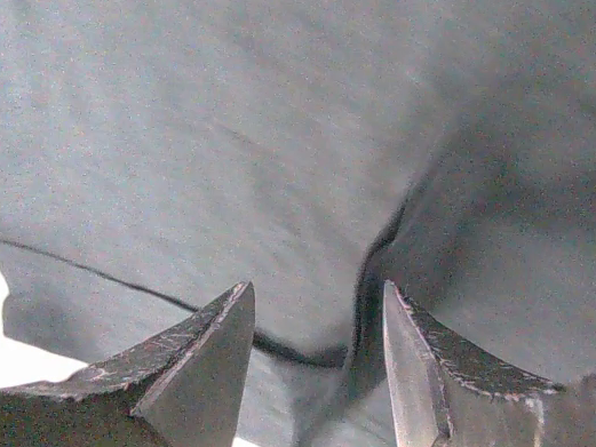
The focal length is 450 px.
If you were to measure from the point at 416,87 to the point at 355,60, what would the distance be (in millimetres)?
28

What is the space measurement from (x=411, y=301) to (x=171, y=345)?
6.5 centimetres

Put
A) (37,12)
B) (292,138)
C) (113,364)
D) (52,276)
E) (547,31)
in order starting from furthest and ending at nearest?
(52,276), (37,12), (292,138), (547,31), (113,364)

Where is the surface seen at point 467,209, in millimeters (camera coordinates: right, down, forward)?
(66, -5, 172)

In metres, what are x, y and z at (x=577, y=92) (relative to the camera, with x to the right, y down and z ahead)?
(0.089, -0.042, 0.137)

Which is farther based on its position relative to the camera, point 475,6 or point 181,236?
point 181,236

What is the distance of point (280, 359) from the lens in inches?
10.90

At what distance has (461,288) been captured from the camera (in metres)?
0.185

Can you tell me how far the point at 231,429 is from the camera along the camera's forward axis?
11.8 centimetres

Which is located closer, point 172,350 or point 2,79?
point 172,350

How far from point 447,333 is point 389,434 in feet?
0.578

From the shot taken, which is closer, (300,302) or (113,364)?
(113,364)

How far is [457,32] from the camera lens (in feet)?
0.500

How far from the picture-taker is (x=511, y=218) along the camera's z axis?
16.3cm

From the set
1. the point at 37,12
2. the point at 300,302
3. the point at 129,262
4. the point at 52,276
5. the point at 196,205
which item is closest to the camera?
the point at 300,302

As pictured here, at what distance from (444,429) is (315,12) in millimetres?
166

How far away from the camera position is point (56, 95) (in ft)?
1.048

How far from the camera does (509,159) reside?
0.156 m

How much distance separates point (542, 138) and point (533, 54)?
2.8cm

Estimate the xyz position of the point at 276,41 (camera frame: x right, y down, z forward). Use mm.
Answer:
(-9, -79, 198)

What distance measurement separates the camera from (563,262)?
0.156 metres

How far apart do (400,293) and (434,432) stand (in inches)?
2.49

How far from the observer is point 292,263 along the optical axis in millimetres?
241
